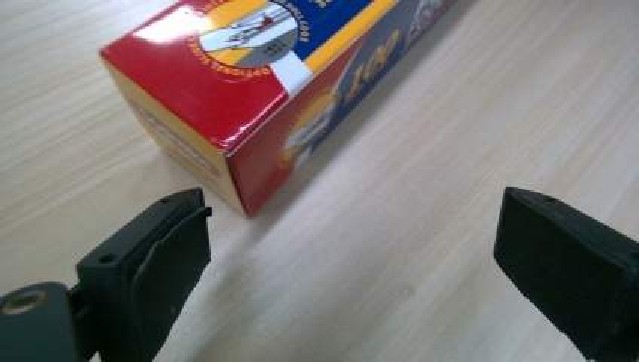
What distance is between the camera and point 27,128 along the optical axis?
13.6 cm

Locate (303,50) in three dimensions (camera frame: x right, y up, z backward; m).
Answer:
(-0.005, 0.043, -0.107)

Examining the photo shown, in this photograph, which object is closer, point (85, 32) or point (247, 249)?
point (247, 249)

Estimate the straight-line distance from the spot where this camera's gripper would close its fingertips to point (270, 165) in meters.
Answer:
0.031

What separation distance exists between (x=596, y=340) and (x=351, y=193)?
9.1cm

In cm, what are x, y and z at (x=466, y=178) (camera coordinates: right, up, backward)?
(6.7, 0.1, -14.9)

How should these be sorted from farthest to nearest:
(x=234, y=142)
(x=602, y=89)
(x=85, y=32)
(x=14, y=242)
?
(x=602, y=89), (x=85, y=32), (x=14, y=242), (x=234, y=142)

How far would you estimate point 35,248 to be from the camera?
120 millimetres

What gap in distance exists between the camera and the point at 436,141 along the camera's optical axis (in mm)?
155

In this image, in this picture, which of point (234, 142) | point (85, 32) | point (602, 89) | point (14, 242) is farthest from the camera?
point (602, 89)

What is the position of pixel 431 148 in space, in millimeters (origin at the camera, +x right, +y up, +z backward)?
(52, 15, -153)

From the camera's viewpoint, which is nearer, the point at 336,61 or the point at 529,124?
the point at 336,61

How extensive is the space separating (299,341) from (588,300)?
0.288 ft

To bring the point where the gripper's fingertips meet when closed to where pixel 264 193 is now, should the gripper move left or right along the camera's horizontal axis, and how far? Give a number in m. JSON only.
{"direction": "left", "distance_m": 0.031}

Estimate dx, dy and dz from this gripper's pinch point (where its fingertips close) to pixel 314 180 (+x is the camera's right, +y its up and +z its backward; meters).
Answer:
(-0.012, 0.008, -0.028)

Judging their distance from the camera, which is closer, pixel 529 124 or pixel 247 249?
pixel 247 249

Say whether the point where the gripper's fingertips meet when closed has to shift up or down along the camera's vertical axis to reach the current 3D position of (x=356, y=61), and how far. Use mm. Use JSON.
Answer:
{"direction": "up", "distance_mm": 54}

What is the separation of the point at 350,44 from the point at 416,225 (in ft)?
0.253

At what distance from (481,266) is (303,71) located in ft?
0.344

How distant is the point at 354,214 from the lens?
137 mm

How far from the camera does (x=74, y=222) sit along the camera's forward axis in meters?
0.125

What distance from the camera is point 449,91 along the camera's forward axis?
0.167 metres

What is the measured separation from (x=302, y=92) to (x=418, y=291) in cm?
8.8

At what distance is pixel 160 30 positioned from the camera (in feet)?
0.342

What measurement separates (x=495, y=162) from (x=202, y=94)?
0.132m

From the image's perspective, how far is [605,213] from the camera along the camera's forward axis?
0.491 feet

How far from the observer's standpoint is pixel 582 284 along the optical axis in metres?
0.066
